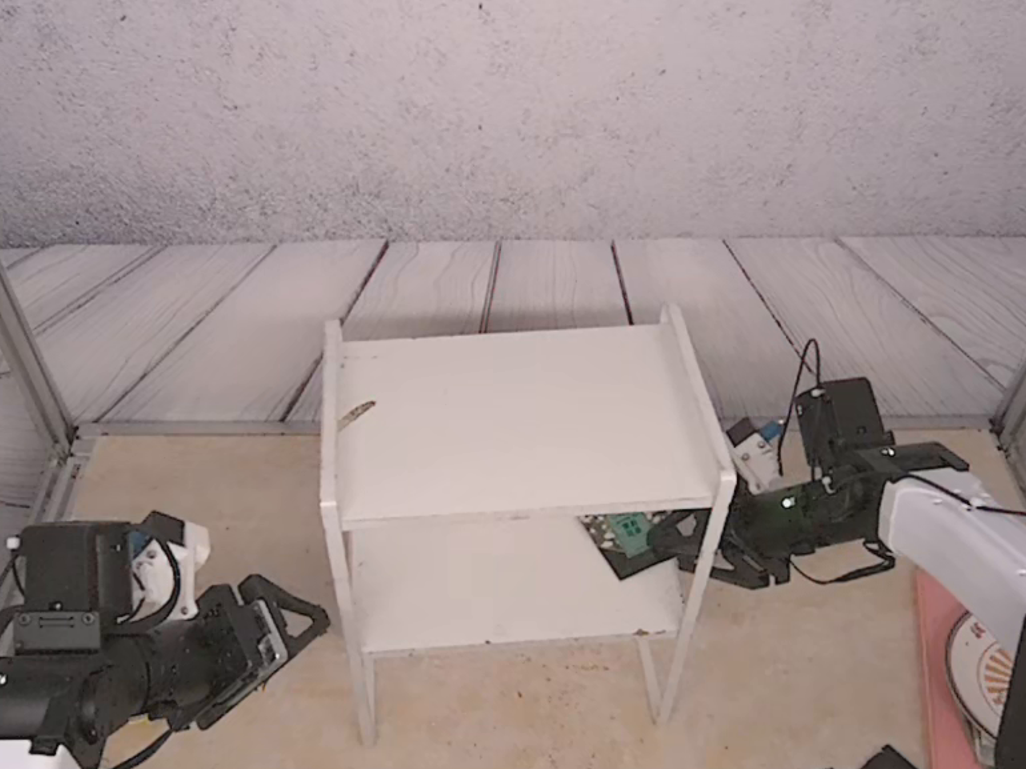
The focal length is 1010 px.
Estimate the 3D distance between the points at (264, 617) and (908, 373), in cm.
89.3
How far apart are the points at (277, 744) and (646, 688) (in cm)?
36.5
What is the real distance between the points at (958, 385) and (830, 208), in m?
0.334
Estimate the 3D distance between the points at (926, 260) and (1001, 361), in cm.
20.3
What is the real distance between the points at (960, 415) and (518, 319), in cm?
58.5
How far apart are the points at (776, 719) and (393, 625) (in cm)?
39.6
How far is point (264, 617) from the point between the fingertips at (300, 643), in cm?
9.3
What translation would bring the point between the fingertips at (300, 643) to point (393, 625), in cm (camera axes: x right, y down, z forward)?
6.2, -0.1, 10.0
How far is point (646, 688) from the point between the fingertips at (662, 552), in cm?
15.2
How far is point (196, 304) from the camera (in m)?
1.145
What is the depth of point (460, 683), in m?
1.008
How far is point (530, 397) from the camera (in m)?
0.803
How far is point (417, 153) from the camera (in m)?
1.010
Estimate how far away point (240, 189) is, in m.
1.040
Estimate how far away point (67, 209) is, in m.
1.051
